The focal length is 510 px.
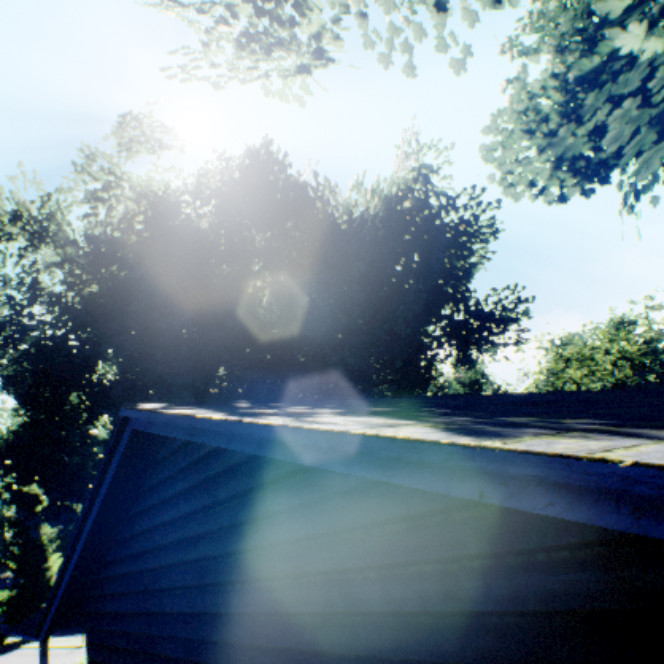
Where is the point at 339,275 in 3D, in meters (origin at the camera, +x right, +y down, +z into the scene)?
(0.21, -2.28, 21.30)

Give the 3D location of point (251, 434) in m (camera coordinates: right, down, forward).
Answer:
(-0.48, 0.60, 2.91)

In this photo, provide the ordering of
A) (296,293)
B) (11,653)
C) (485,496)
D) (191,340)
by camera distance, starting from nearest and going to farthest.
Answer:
(485,496) → (191,340) → (296,293) → (11,653)

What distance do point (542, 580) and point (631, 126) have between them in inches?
308

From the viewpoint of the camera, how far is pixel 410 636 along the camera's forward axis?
8.85ft

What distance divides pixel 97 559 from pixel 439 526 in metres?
6.45

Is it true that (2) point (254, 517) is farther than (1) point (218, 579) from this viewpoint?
No

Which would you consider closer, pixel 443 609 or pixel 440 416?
pixel 443 609

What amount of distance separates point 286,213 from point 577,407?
707 inches

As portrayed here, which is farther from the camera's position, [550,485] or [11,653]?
[11,653]

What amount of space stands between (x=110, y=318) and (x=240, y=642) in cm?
1941

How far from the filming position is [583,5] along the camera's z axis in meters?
13.1

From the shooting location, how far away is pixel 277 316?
78.0 feet

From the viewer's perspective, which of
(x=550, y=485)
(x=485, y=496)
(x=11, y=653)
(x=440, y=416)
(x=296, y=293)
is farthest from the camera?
(x=11, y=653)

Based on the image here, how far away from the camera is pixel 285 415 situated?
3448 millimetres

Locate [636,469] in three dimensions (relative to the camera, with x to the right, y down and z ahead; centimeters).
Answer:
(79, 36, 138)

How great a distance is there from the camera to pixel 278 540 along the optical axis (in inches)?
146

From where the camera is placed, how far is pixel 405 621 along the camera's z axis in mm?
2730

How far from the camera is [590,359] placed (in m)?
59.5

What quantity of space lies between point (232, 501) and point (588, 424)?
2.91 metres

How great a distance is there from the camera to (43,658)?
1109 centimetres

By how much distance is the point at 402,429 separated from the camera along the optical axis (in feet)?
7.64

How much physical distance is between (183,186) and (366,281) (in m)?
9.21
